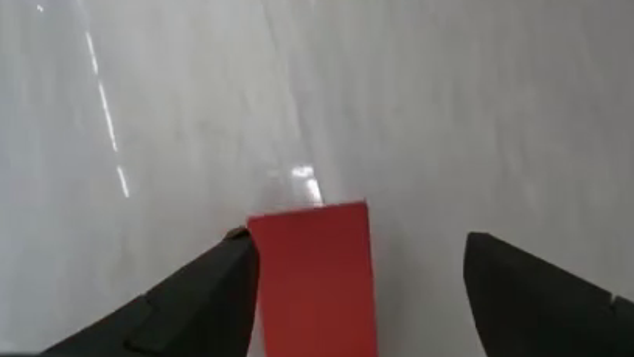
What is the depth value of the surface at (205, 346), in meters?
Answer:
0.073
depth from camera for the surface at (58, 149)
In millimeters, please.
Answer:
138
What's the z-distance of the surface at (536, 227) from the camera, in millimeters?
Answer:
151
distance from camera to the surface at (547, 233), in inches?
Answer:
6.0
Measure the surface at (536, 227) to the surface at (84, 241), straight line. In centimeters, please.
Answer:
13.0
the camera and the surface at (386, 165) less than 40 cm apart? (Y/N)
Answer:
Y.
